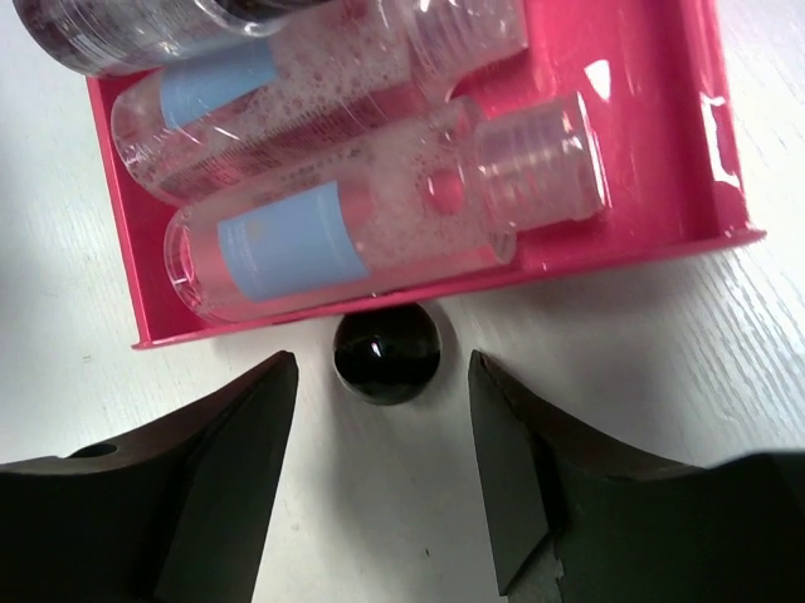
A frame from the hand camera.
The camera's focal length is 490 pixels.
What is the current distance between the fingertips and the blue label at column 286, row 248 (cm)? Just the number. 4.9
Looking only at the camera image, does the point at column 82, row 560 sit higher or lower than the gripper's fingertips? lower
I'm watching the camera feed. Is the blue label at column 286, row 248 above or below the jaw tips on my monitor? above
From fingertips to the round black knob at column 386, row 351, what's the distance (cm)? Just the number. 2.5
